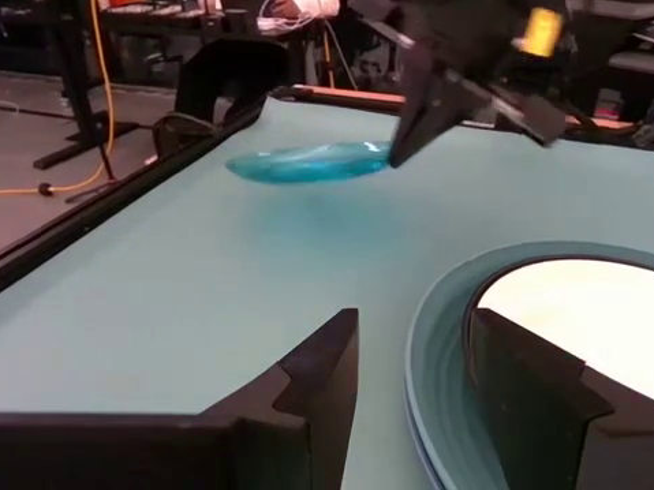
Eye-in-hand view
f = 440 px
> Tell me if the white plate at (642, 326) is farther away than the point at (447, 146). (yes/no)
No.
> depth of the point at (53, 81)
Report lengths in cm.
About 382.7 cm.
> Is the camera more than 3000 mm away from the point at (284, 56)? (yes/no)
No.
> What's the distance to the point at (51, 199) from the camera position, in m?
About 2.296 m.
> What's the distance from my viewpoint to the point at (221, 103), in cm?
About 248.9 cm.
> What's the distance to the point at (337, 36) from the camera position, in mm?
About 2387 mm.
